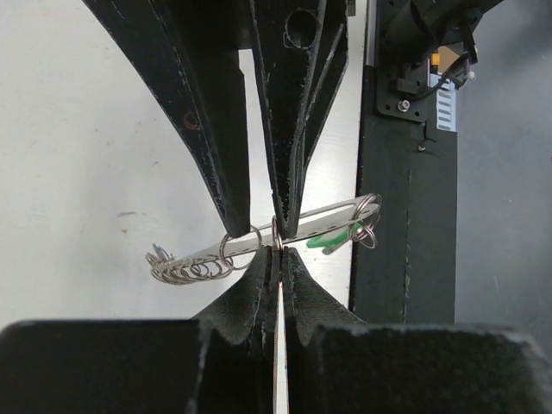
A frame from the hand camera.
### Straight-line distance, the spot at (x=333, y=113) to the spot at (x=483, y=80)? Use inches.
They're about 9.0 inches apart.

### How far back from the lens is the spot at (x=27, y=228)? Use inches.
Depth: 13.2 inches.

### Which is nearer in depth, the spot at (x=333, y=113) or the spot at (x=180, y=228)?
The spot at (x=180, y=228) is nearer.

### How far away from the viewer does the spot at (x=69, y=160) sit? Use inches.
The depth is 13.9 inches.

